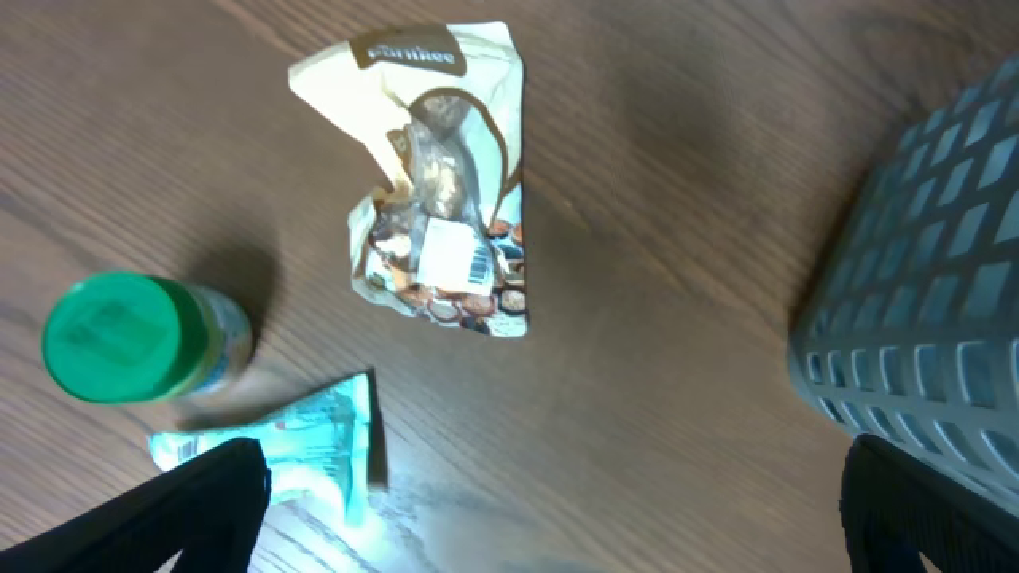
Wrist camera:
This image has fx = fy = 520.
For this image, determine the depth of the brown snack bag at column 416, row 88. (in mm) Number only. 310
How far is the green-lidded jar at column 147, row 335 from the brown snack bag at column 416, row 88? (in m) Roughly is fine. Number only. 0.20
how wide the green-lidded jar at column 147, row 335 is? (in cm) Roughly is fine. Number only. 6
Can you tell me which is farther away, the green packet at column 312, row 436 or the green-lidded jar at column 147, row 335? green packet
